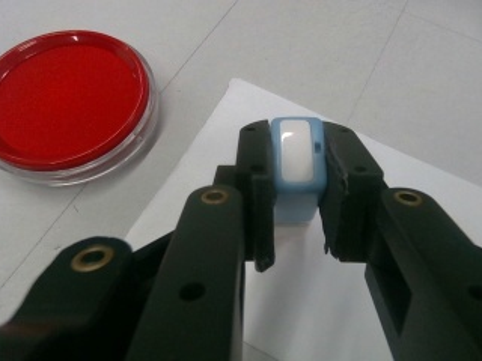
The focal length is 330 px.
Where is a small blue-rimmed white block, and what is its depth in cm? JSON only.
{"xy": [295, 131], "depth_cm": 10.5}
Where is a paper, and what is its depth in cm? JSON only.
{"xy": [312, 321], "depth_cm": 12.8}
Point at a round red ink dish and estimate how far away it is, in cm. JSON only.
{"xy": [64, 107], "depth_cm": 14.6}
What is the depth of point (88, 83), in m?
0.151
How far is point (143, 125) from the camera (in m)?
0.146
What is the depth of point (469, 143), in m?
0.165
